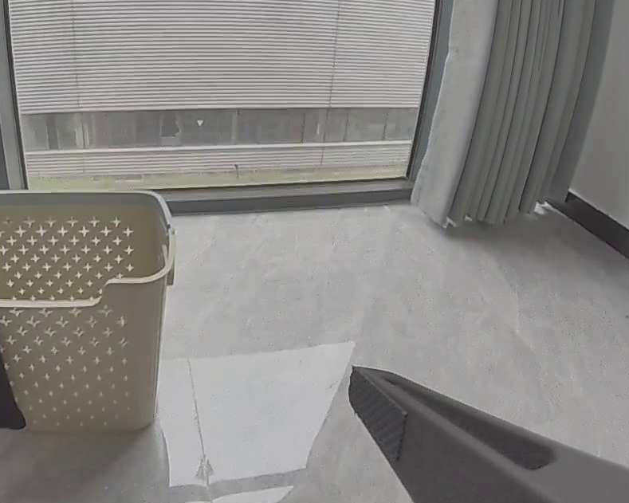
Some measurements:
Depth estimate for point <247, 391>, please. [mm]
approx. 799 millimeters
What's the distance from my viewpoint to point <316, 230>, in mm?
approx. 1353 millimeters
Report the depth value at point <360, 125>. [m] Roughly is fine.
approx. 1.48 meters
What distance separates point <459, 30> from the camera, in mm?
approx. 1179 millimeters
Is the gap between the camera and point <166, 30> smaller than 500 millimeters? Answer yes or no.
no
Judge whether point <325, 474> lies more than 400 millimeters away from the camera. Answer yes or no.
yes
